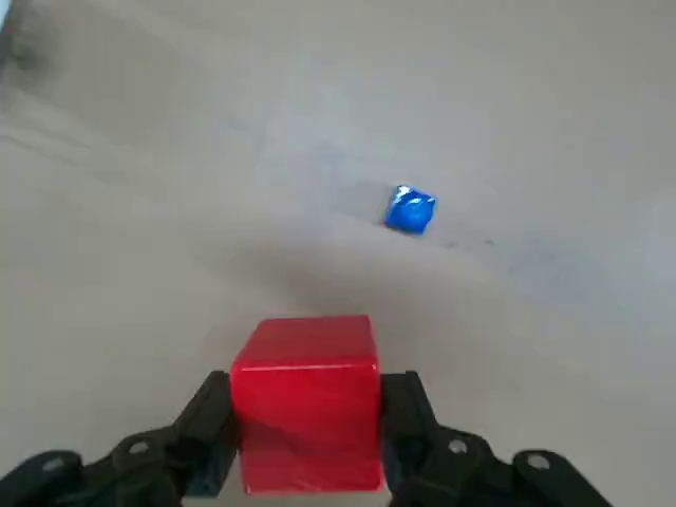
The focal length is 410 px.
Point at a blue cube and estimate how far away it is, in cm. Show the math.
Position in the image: (409, 216)
Endpoints: (390, 204), (431, 218)
Size in pixels = sqrt((431 - 390)^2 + (218 - 204)^2) = 43 px
Physical size ≈ 3.2 cm
Distance = focal length * physical size / size in pixels = 410 * 3.2 / 43 = 30.5 cm
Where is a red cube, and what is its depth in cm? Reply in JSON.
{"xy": [330, 451], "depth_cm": 12.4}
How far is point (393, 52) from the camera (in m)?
0.330
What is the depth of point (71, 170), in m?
0.344
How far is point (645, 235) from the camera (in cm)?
34.8
